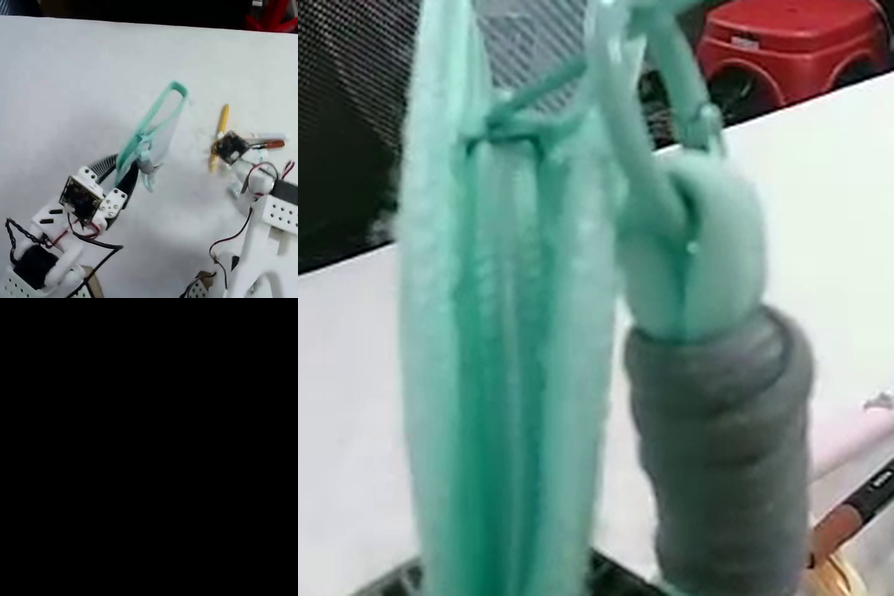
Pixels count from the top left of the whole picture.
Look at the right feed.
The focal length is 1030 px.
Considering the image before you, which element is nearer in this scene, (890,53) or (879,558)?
(879,558)

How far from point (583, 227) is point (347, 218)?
690 millimetres

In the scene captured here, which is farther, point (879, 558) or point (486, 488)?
point (879, 558)

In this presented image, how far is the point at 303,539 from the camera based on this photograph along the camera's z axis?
35.0 cm

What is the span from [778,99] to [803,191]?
4.738 feet

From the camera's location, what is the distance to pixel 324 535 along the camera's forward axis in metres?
0.351

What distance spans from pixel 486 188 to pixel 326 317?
0.387 metres

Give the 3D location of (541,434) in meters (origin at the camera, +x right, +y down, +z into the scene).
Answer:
(-0.006, 0.014, 0.107)

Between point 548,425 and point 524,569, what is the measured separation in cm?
1.6

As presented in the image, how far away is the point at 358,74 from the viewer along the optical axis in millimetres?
694

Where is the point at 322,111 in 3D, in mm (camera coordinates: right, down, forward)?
(-184, -125, 693)

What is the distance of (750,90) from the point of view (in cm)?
199.5

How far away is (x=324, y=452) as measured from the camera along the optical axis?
39.2cm

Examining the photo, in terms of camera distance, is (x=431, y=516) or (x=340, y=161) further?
(x=340, y=161)

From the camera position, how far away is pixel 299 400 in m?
0.423

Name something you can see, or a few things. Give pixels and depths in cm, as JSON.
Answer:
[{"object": "red tub", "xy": [796, 33], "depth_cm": 188.4}, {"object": "mint-green pouch", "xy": [500, 274], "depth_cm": 10.8}]

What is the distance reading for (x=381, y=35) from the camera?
2.251 ft

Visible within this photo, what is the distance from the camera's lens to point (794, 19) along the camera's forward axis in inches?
76.59
